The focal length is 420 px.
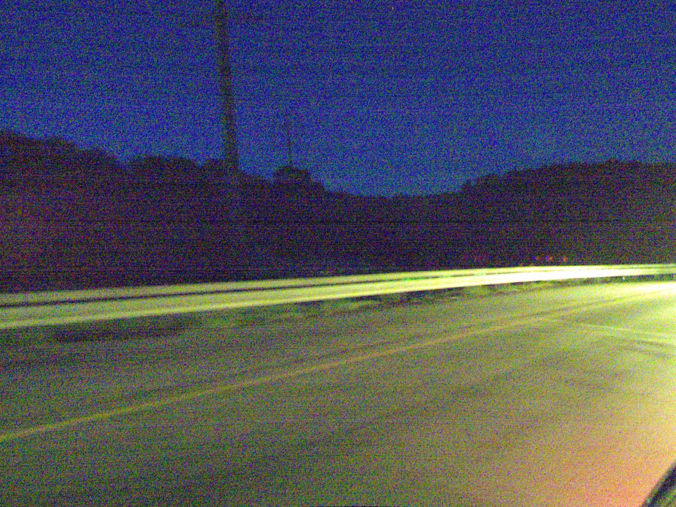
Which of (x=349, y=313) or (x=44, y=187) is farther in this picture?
(x=44, y=187)

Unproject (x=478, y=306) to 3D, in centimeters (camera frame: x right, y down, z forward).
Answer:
(381, 140, 1122)

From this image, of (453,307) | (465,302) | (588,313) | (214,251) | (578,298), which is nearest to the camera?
(588,313)

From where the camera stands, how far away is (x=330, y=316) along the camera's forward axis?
9.93 metres

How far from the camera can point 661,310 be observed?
10.2 metres

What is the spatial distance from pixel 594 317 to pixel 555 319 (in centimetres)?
109

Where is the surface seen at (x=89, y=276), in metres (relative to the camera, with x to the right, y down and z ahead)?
(-25.14, 2.25, 43.76)

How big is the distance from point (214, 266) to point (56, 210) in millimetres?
41076

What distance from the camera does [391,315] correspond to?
9.93m

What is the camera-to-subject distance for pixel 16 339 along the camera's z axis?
853cm

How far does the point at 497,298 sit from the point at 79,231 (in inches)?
3397

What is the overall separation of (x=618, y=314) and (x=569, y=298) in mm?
3223

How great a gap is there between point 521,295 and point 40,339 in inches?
519

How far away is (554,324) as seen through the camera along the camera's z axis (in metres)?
8.51

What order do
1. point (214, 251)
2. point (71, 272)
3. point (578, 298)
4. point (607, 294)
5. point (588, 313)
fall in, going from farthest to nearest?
1. point (214, 251)
2. point (71, 272)
3. point (607, 294)
4. point (578, 298)
5. point (588, 313)

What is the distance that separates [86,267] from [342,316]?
4178cm

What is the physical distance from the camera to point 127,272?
4478cm

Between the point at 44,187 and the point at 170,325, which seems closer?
the point at 170,325

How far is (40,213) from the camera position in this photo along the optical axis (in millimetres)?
77124

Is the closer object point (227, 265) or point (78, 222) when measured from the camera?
point (227, 265)

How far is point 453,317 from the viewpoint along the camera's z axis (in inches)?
374

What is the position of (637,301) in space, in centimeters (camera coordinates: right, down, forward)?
(890, 138, 1209)

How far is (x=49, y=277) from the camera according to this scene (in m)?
38.4
